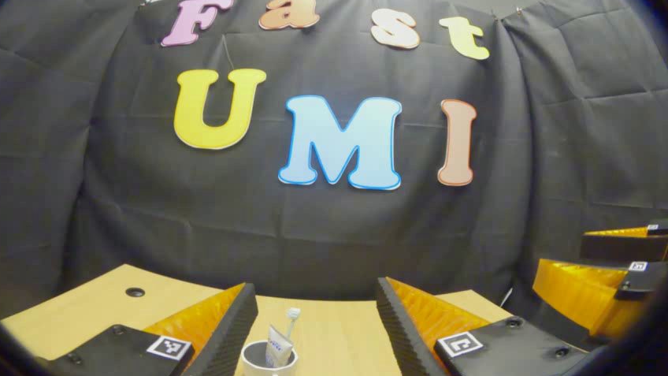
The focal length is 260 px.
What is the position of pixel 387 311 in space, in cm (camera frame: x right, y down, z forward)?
(3.0, 7.8, 12.2)

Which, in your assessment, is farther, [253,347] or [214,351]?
[253,347]

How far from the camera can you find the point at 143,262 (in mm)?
771

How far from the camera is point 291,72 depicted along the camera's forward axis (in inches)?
30.61

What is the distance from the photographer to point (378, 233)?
0.817 meters

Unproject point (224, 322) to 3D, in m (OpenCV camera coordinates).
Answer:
(-0.049, 0.073, 0.094)

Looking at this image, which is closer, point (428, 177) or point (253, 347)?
point (253, 347)

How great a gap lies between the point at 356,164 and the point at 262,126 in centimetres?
34.0

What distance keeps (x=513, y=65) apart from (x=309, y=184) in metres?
1.049

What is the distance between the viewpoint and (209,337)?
79mm

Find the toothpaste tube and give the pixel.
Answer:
(279, 351)

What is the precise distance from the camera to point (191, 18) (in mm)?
714

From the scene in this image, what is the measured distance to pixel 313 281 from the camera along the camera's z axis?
2.674 ft

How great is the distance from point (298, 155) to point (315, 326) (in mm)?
583

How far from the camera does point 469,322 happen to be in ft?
0.289

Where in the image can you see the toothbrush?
(291, 313)

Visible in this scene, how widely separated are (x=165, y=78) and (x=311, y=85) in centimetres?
60.1

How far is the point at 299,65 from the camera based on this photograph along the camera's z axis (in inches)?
30.64

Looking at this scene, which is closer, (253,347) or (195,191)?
(253,347)
